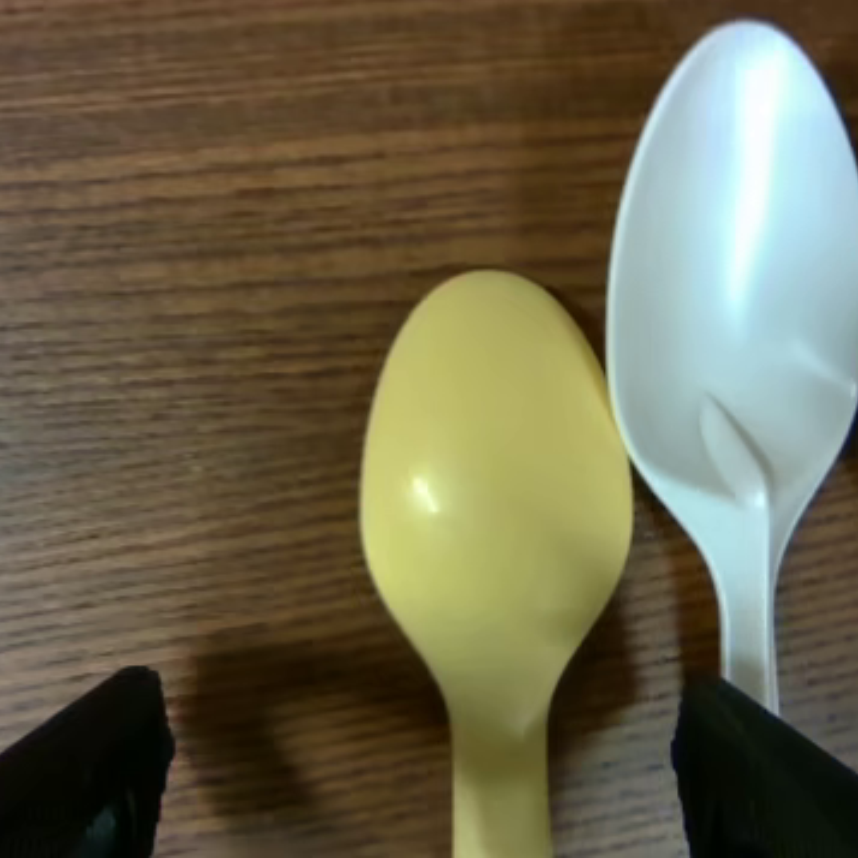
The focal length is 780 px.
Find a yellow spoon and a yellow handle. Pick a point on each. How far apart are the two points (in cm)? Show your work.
Yellow spoon: pixel (493, 489), depth ≈ 9.4 cm
Yellow handle: pixel (501, 760), depth ≈ 9.9 cm
Offset across the image ≈ 3.5 cm
Depth offset = 9.9 - 9.4 = 0.5 cm
Straight-line distance = sqrt(offset across the image^2 + depth offset^2) = sqrt(3.5^2 + 0.5^2) = 3.5 cm
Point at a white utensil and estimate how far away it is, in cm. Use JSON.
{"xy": [741, 260], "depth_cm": 9.5}
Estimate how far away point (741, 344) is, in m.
0.096
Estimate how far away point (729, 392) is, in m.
0.096
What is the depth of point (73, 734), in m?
0.073
